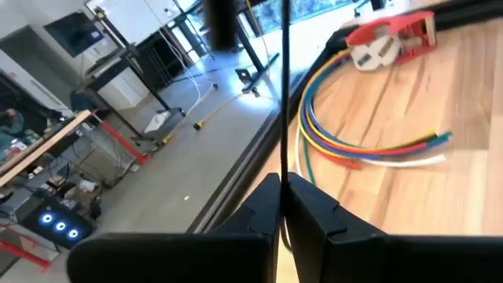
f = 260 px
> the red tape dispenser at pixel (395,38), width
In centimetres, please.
~8 centimetres
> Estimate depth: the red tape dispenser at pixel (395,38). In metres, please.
~0.42 metres
